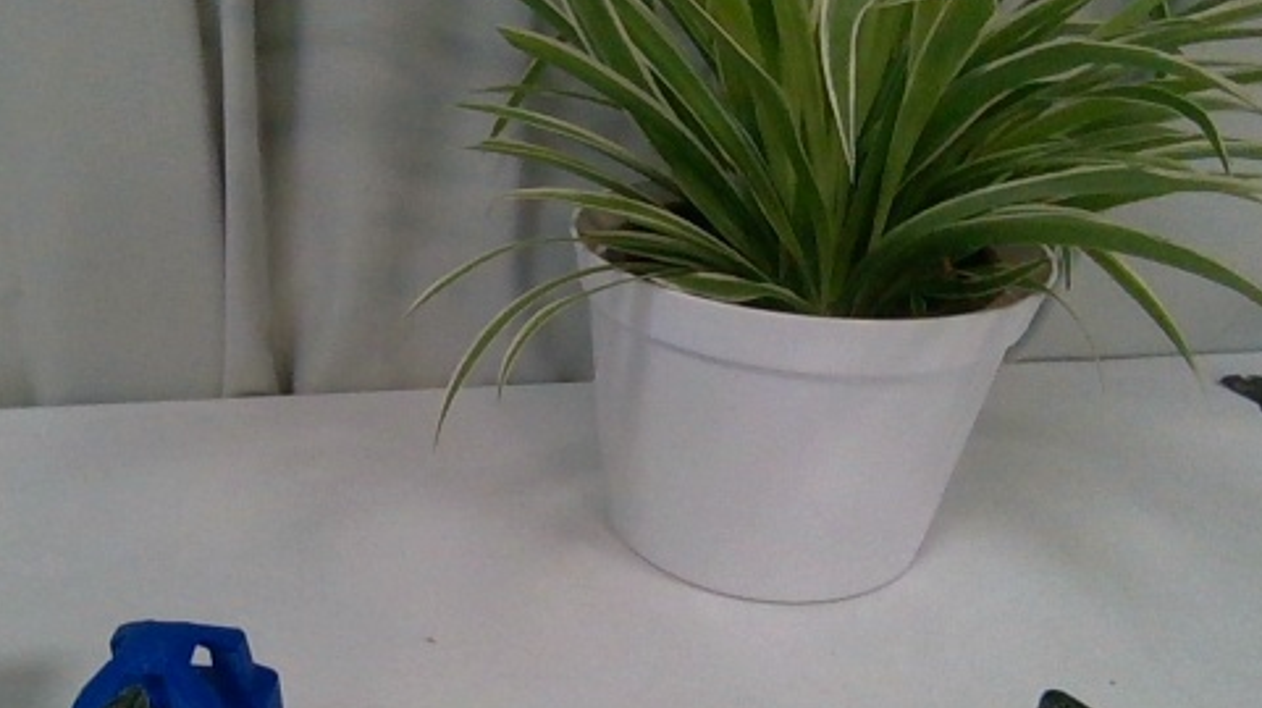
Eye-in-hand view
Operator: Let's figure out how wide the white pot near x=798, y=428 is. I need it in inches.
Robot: roughly 5.5in
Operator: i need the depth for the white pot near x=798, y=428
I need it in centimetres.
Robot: Roughly 36.9cm from the viewpoint.
